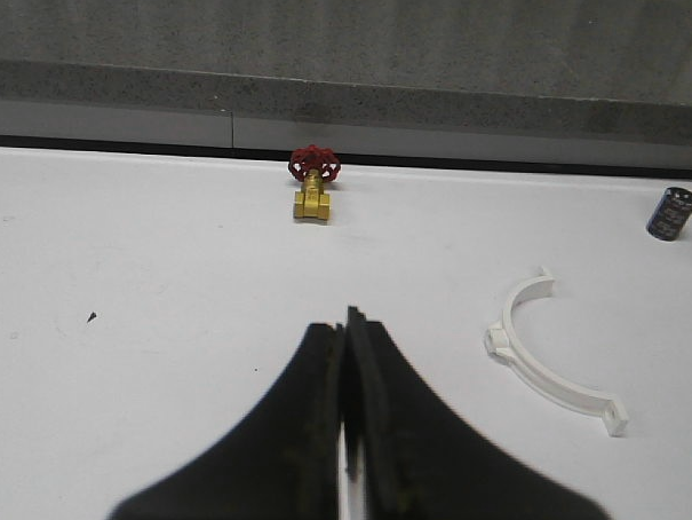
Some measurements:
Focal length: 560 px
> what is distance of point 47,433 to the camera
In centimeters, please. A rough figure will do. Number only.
35
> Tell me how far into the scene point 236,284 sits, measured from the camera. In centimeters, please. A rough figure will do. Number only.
46
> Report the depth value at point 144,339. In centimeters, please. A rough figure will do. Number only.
41
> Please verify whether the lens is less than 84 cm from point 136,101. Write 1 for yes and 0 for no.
1
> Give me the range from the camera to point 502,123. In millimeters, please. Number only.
592
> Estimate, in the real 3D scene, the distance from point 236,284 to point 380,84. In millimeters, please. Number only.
251
